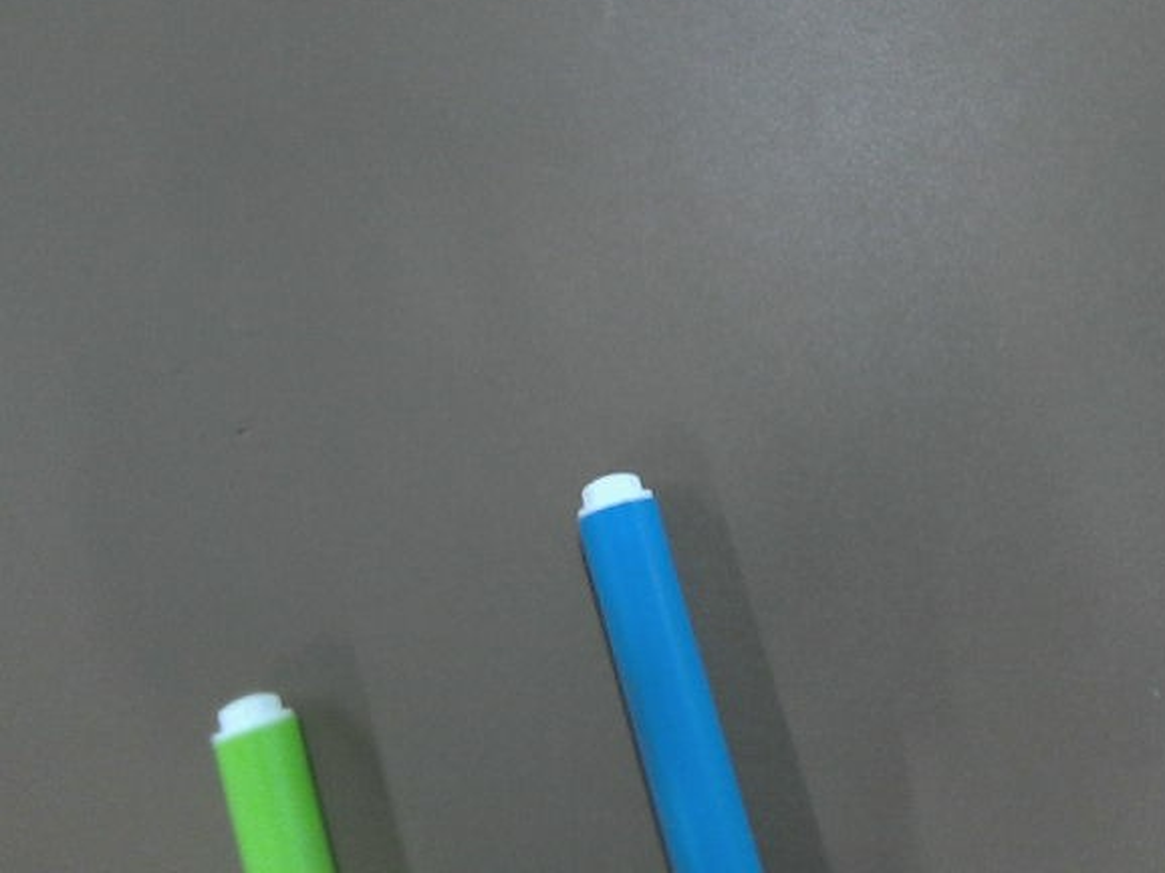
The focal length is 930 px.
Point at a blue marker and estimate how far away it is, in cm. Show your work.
Location: (692, 781)
Endpoints: (623, 690), (703, 668)
Size in pixels = √((703 − 623)² + (690 − 668)²) = 83 px
Physical size ≈ 1.6 cm
Distance = focal length × physical size / size in pixels = 930 × 1.6 / 83 = 17.9 cm
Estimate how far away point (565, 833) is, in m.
0.180
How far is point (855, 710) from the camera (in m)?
0.178
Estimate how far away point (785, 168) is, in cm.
20.4
